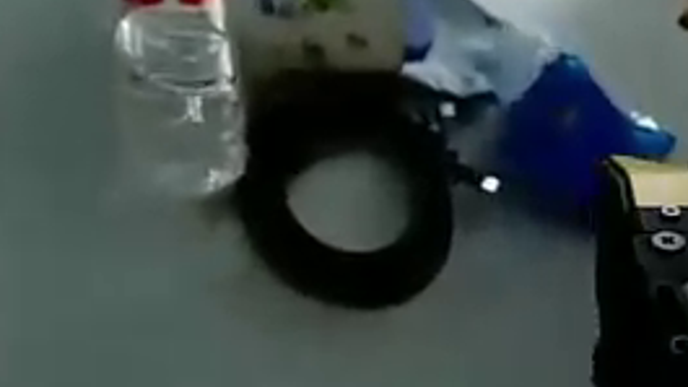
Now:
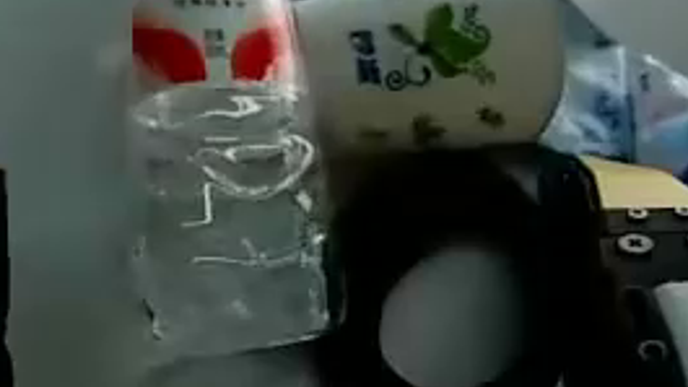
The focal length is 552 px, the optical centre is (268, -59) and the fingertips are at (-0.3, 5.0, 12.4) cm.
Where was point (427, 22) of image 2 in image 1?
out of view
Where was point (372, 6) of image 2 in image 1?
out of view
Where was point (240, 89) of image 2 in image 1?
[183, 8]
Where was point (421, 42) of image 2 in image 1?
out of view
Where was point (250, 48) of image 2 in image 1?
out of view
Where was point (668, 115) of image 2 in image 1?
[523, 57]
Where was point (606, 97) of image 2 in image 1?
[483, 55]
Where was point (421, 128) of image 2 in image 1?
[306, 46]
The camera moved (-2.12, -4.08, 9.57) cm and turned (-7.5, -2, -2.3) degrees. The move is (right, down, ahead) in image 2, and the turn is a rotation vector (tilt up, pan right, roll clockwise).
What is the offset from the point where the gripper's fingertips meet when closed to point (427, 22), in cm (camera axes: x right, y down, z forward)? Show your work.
In image 1: out of view, so can't triangulate
Estimated depth: about 16.1 cm
Right of the camera: about 4.8 cm
Down from the camera: about 2.4 cm
From the fingertips = (right, down, depth) - fingertips = (4.8, 2.4, 16.1) - (-0.3, 5.0, 12.4) = (5.1, -2.6, 3.7) cm
Between the fingers? no
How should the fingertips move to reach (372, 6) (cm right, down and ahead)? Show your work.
In image 1: out of view, so can't triangulate
Estimated depth: about 16.7 cm
Right of the camera = (x - centre x) * depth / focal length = (372 - 268) * 16.7 / 552 = 3.1 cm
Down from the camera = (y - centre y) * depth / focal length = (6 - (-59)) * 16.7 / 552 = 2.0 cm
From the fingertips = (right, down, depth) - fingertips = (3.1, 2.0, 16.7) - (-0.3, 5.0, 12.4) = (3.4, -3.0, 4.3) cm
Between the fingers? no
